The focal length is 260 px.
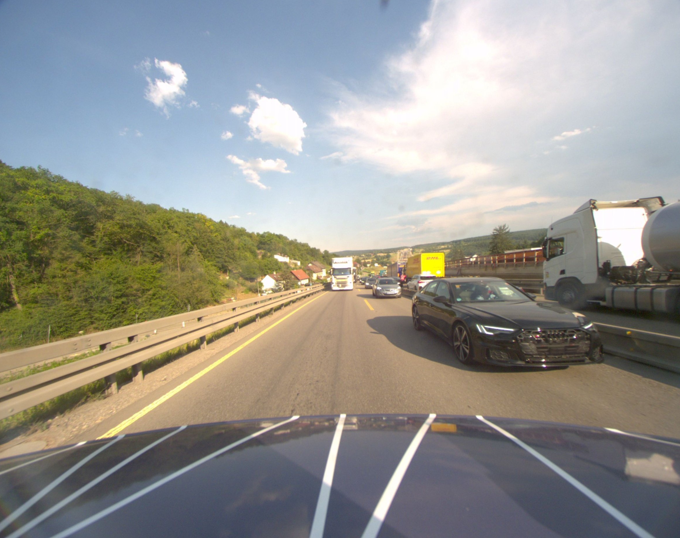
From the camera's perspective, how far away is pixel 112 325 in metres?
43.8

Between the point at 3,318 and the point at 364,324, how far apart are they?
5350 centimetres

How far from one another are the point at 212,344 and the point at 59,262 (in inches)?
2022

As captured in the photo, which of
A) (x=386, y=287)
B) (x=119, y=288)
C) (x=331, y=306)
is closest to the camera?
(x=331, y=306)

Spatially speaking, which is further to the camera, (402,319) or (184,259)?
(184,259)

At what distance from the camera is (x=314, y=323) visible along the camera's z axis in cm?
987

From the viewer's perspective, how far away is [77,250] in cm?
4908

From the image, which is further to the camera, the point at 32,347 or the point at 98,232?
the point at 98,232

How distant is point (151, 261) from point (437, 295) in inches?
2781

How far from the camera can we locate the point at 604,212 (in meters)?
9.31

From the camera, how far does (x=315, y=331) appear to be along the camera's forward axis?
8.26m

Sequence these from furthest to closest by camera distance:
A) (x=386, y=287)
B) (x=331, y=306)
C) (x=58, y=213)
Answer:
(x=58, y=213)
(x=386, y=287)
(x=331, y=306)

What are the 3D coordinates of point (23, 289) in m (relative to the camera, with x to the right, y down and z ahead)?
(-46.39, 3.14, 39.45)

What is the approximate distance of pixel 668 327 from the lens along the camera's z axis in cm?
688

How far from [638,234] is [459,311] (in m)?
8.80

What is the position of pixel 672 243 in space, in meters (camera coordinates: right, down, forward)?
(8.74, -0.66, 6.87)

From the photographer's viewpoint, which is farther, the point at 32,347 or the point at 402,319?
the point at 32,347

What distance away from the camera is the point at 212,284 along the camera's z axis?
231ft

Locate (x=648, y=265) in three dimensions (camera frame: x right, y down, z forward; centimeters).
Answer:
(893, -9, 755)

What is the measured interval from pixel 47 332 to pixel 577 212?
56.8 meters

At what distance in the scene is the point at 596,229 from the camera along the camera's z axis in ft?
29.9

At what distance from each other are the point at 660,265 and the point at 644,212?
11.1 feet

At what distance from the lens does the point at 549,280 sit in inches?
427
